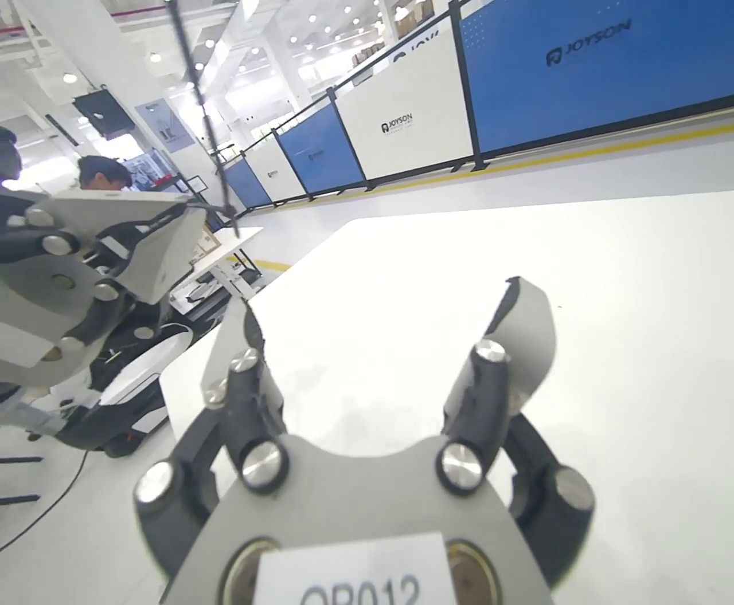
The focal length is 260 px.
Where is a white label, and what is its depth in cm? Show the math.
Position in the image: (348, 567)
Edge pixels: (258, 568), (448, 568)
Size in pixels = 448 - 258 = 190 px
True size ≈ 3.3 cm
Distance = focal length · true size / size in pixels = 260 · 3.3 / 190 = 4.5 cm
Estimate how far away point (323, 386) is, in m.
0.32
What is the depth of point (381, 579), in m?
0.04
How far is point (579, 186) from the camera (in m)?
1.45
